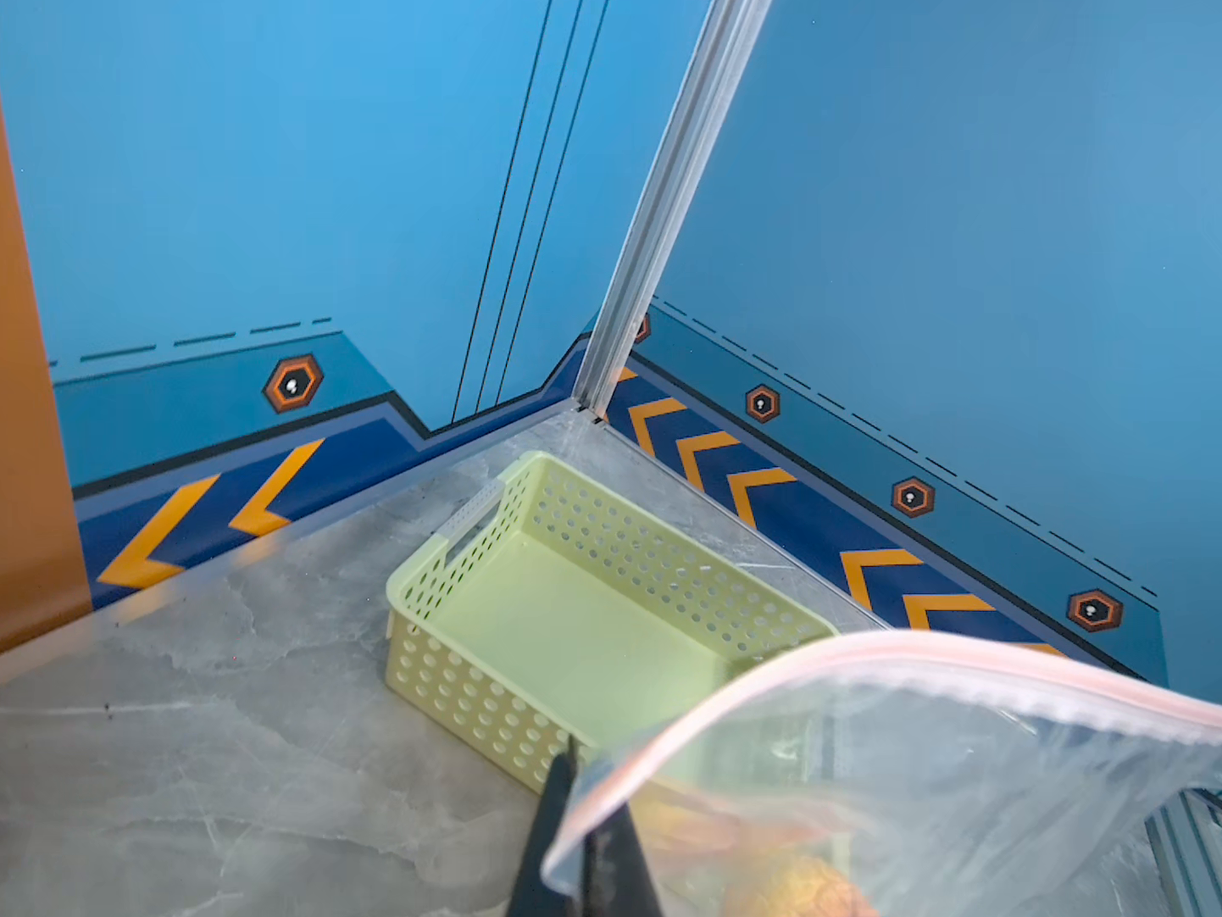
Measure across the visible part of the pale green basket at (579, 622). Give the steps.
Real span ≈ 21.8 cm
Edge pixels: (509, 772), (662, 523)
Span in pixels = √((662 − 509)² + (772 − 523)²) = 292 px
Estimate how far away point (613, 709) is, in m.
0.42
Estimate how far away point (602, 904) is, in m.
0.06
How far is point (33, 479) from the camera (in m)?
0.30
